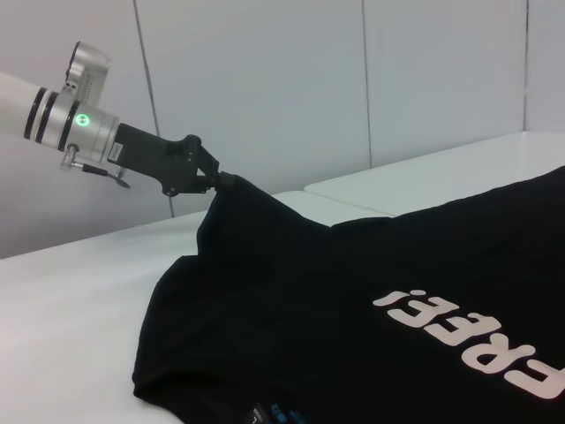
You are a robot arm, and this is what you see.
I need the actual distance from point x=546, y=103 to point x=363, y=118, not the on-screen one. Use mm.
The distance is about 431 millimetres.
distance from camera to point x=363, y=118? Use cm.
About 102.1 centimetres.
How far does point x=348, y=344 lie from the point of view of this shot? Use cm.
Around 41.2 centimetres.
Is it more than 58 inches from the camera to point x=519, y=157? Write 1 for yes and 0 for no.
0
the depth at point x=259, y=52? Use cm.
Depth: 90.3 centimetres.
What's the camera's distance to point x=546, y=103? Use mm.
Maybe 1152 millimetres.
